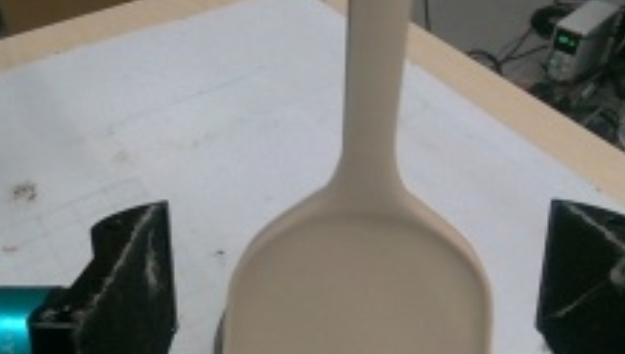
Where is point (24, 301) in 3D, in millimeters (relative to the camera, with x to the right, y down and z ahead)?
(-36, 15, 75)

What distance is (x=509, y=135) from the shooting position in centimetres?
47.6

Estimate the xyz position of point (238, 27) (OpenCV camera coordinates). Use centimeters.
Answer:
(-7.2, -14.4, 61.0)

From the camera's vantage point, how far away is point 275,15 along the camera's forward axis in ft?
2.06

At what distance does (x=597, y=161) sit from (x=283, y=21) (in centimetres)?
31.8

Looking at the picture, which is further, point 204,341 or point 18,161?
point 18,161

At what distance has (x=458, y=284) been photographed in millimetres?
201

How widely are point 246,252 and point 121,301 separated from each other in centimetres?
12.4

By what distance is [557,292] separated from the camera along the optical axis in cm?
9.6

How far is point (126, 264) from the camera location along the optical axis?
0.269ft

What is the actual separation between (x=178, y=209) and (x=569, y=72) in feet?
4.75

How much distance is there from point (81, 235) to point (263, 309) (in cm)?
23.3

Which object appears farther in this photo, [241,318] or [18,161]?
[18,161]

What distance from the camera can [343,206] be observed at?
0.625ft

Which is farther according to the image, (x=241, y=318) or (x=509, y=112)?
(x=509, y=112)

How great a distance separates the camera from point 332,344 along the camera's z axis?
214mm

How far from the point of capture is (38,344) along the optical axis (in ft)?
0.22

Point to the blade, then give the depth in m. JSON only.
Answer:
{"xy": [358, 306], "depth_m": 0.207}
